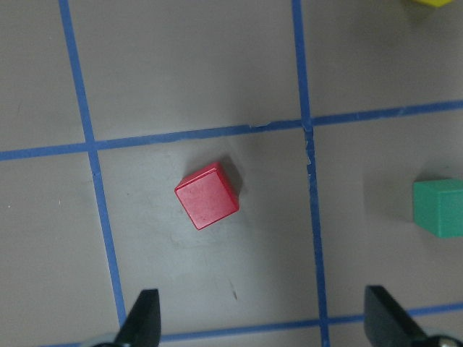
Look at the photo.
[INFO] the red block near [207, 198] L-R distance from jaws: left 39 millimetres
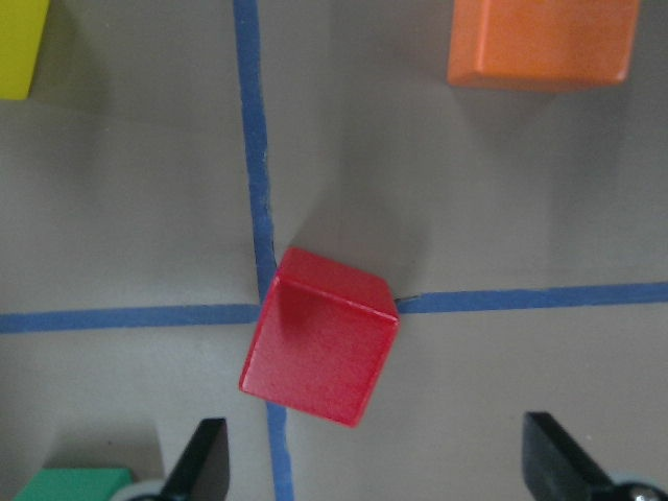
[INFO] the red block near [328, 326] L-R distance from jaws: left 15 millimetres
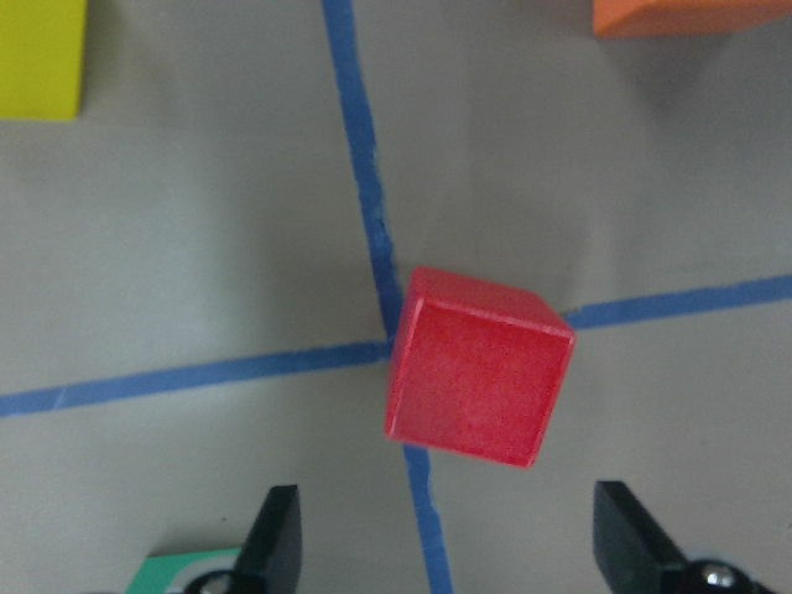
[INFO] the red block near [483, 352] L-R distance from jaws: right 13 millimetres
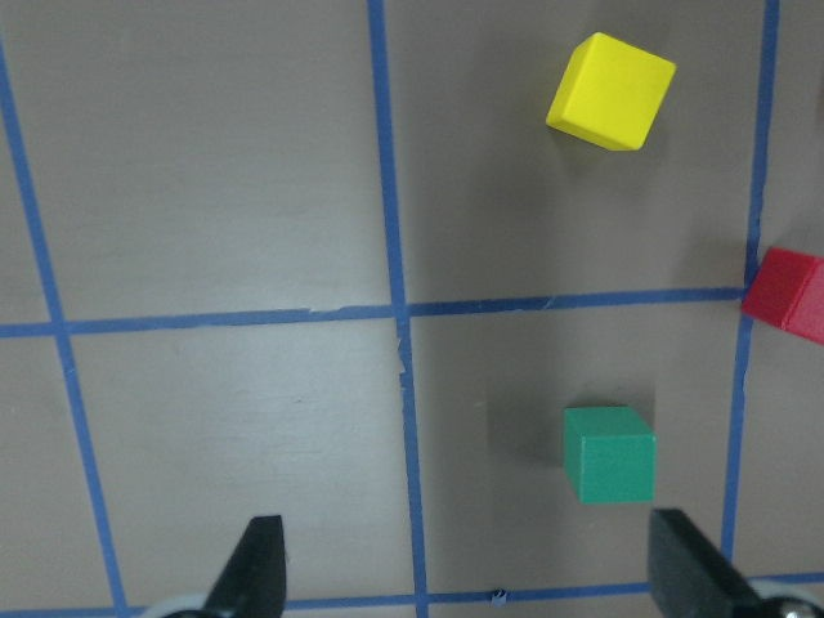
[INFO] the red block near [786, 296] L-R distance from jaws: right 219 millimetres
